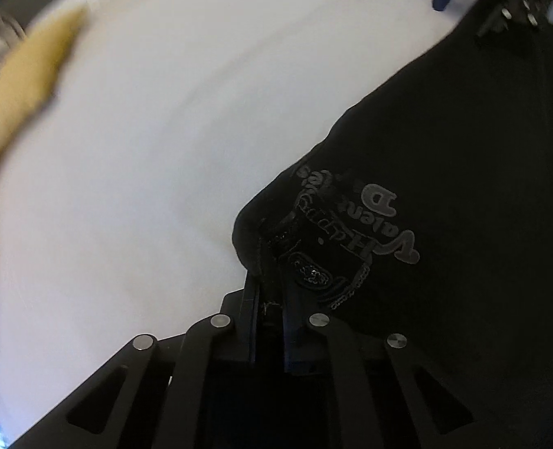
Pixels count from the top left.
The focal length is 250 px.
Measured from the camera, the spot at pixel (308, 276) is 0.129 m away.
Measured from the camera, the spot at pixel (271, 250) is 0.130 m away.
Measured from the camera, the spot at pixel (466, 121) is 0.127 m away.
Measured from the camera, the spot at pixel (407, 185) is 0.128 m away.
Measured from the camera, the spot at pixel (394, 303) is 0.120 m away.
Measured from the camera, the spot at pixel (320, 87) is 0.135 m away.
